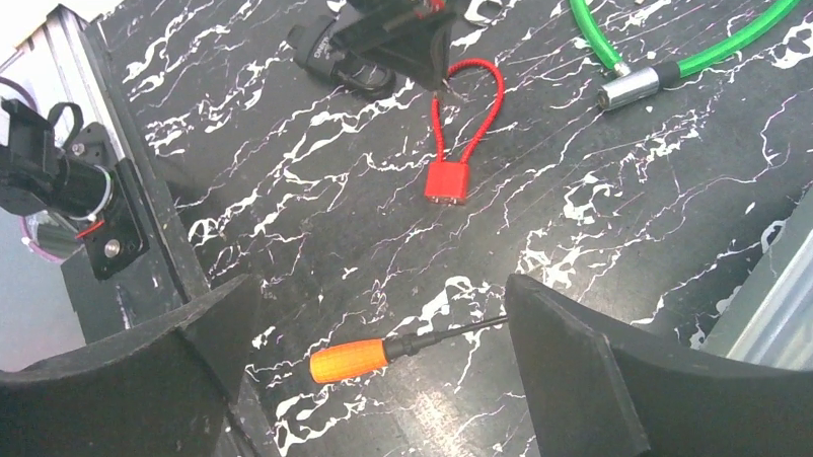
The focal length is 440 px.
### What lateral offset do the fingertips have to make up to be aligned with the orange-handled screwdriver?
A) 3.5cm left
B) 3.5cm right
A

### Robot, how far forward along the gripper's axis is the orange-handled screwdriver from your fingertips?
A) 4.0cm
B) 6.0cm
B

